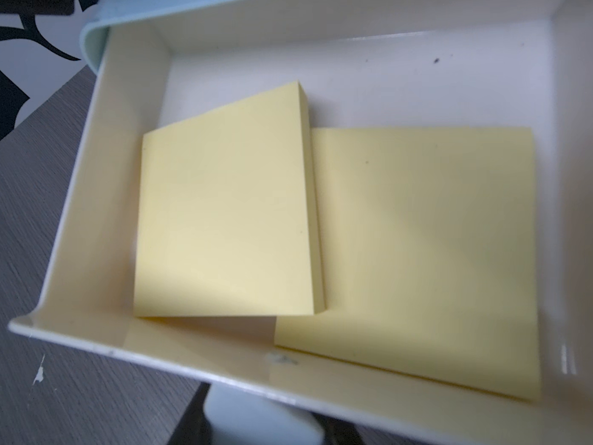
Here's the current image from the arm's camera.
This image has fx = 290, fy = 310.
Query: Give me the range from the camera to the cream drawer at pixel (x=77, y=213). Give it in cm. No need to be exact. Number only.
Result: 10
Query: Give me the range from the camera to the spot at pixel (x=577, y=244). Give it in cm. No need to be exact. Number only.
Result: 9
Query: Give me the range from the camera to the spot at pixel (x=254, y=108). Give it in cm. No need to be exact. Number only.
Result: 11
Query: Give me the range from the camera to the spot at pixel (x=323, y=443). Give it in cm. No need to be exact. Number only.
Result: 6
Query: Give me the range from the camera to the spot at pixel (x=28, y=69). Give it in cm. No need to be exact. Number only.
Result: 39
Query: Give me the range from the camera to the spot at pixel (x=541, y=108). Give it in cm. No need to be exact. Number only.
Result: 10
